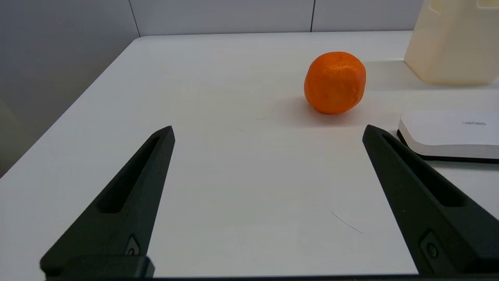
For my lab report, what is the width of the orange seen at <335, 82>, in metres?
Around 0.071 m, I'd say.
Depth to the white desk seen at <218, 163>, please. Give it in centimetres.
Around 27.4 cm.
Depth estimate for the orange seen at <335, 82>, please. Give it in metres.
0.290 m or so.
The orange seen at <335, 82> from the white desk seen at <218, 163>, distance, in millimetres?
About 162 mm apart.
